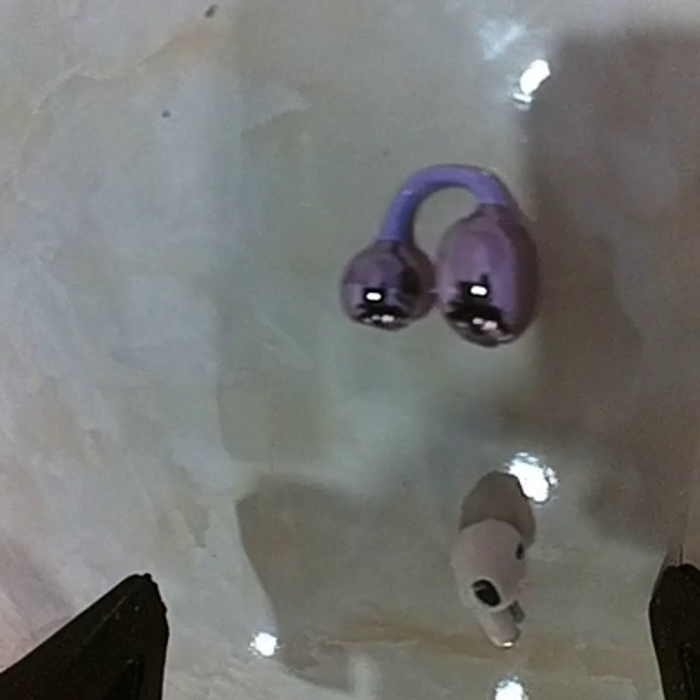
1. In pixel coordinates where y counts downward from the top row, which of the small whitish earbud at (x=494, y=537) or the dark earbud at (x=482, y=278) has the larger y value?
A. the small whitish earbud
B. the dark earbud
A. the small whitish earbud
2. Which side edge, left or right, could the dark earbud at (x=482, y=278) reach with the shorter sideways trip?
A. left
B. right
B. right
